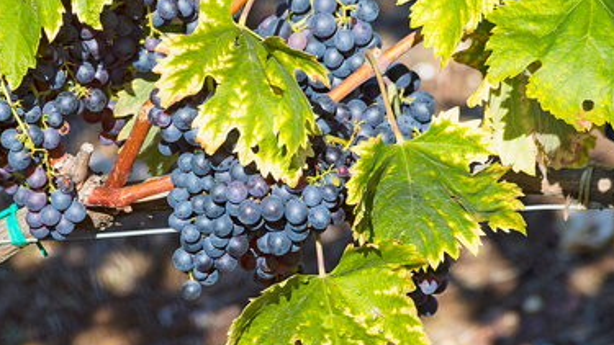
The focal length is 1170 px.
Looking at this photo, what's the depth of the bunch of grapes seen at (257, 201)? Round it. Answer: Roughly 77 centimeters from the viewpoint.
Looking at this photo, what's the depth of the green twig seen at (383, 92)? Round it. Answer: Roughly 76 centimeters from the viewpoint.
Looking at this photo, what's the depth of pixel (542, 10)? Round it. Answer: Roughly 75 centimeters from the viewpoint.
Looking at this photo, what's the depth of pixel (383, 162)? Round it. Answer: Roughly 77 centimeters from the viewpoint.
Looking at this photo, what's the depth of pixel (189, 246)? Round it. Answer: Roughly 81 centimeters from the viewpoint.
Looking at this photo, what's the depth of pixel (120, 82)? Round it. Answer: Roughly 86 centimeters from the viewpoint.
